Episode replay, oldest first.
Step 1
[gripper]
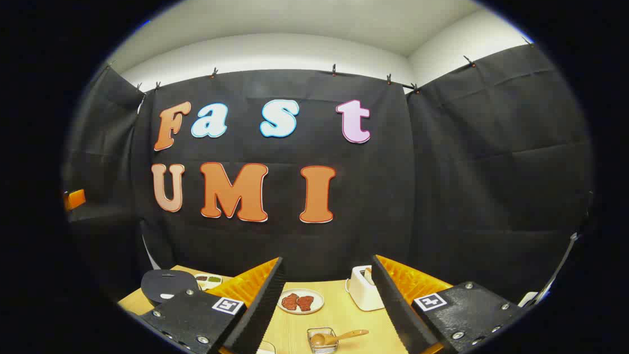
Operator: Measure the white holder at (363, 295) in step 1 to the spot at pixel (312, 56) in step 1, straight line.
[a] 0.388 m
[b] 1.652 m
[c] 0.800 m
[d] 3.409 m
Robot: [b]
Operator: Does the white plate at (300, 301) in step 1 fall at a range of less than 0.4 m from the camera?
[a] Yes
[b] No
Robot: [b]
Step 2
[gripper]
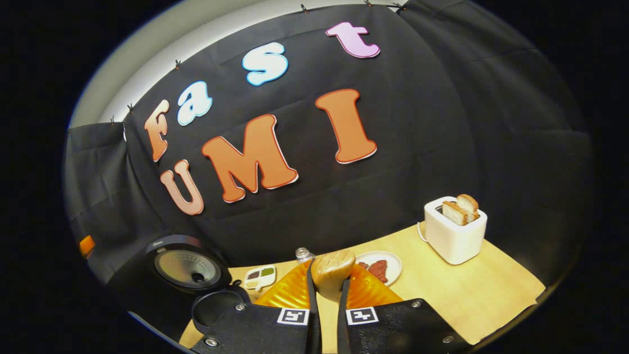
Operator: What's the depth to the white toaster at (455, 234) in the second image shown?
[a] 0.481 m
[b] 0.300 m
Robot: [b]
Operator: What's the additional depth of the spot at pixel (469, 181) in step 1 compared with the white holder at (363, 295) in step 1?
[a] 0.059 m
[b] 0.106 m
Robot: [b]
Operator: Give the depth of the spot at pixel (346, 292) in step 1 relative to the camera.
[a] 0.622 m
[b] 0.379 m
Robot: [a]
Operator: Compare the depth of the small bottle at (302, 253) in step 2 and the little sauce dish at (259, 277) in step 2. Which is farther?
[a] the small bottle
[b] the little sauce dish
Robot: [b]
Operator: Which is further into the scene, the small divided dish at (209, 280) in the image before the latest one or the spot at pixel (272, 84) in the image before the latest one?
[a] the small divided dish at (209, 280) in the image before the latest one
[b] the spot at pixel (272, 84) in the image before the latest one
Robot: [b]
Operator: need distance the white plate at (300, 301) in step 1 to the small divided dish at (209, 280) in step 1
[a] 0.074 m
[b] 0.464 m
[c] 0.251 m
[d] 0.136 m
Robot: [b]
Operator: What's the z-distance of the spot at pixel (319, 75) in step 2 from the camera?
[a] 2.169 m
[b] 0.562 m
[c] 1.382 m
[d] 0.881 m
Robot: [b]
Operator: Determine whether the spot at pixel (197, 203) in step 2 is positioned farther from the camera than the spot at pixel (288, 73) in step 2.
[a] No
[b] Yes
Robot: [b]
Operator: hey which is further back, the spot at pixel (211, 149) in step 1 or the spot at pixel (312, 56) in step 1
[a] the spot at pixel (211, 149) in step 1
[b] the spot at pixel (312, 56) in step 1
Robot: [b]
